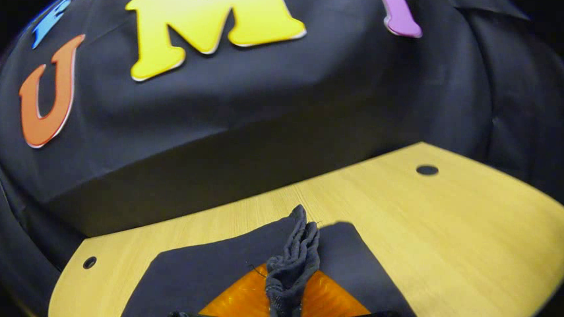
From this vantage point, how far off is the spot at pixel x=311, y=111? 16.0in.
Is the spot at pixel x=324, y=31 nearer to the point the photo was taken from than the spot at pixel x=342, y=111? Yes.
Does the spot at pixel x=392, y=160 appear closer to the camera than the spot at pixel x=245, y=29 in this picture? No.
Along the viewing direction, how far away is the spot at pixel x=283, y=53? 13.6in.
Determine whether the spot at pixel x=313, y=43 is positioned at a distance of less than 5.9in from the camera. No.
